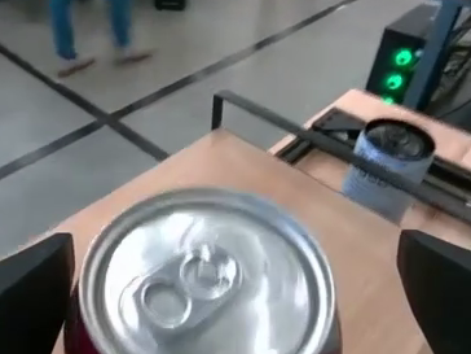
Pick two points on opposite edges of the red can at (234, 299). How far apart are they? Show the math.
True size ~ 5.8 cm
Endpoints: (71, 299), (334, 299)
Size in the image = 334 - 71 = 263 px
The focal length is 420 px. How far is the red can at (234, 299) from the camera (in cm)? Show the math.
Depth = focal length * true size / size in the image = 420 * 5.8 / 263 = 9.3 cm
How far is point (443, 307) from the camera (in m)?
0.088
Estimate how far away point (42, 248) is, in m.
0.096
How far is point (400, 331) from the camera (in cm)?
21.2
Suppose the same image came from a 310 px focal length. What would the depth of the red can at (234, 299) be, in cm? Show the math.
Depth = focal length * true size / size in the image = 310 * 5.8 / 263 = 6.8 cm
